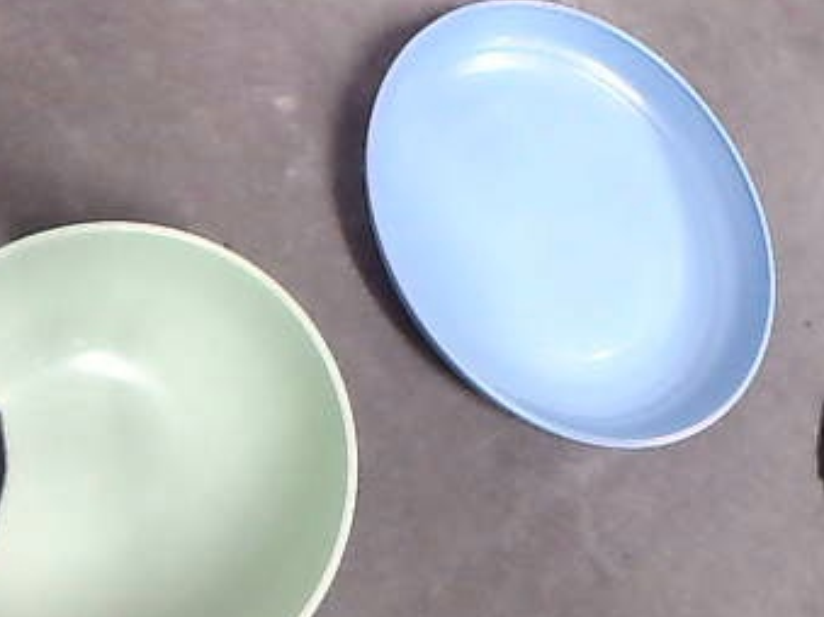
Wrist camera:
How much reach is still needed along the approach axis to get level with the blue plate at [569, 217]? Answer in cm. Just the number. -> 33.8
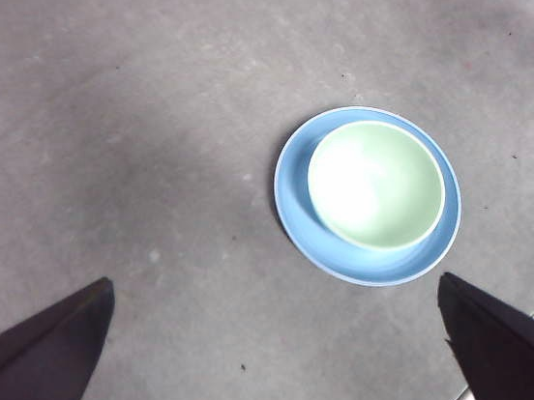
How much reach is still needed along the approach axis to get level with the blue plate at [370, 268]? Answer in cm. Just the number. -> 28.4
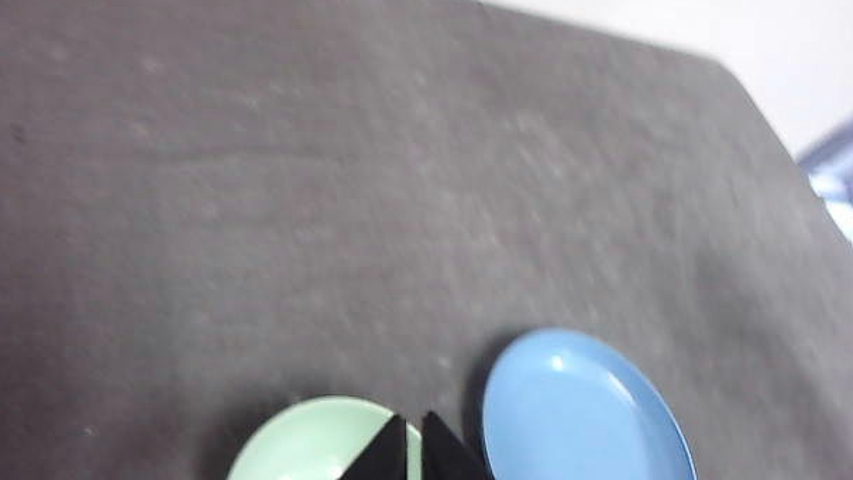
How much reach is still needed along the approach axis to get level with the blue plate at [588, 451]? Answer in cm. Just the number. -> 32.4
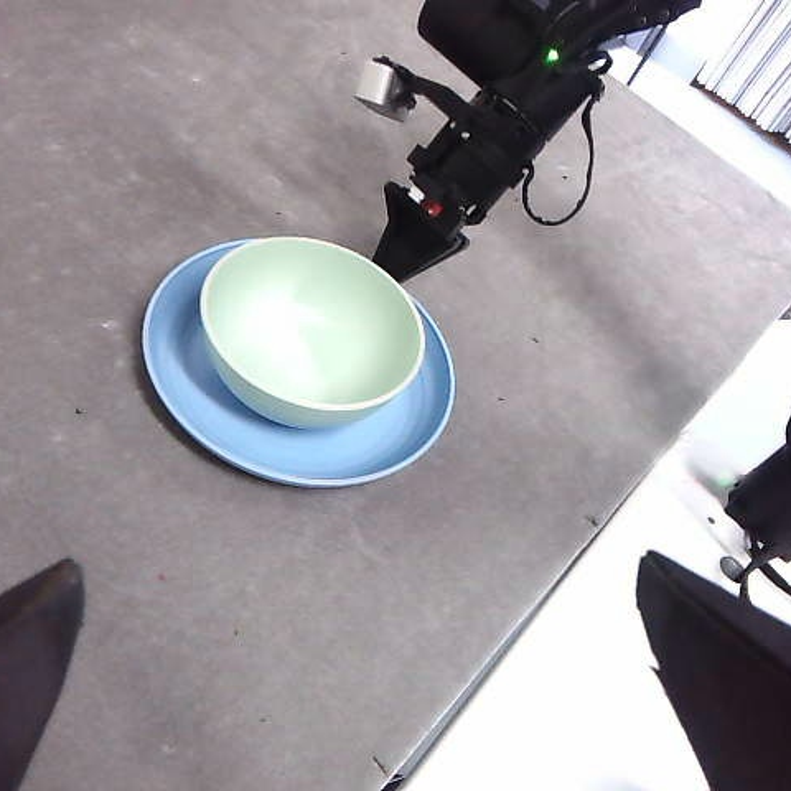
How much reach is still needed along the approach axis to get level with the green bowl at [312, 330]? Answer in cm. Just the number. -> 39.6
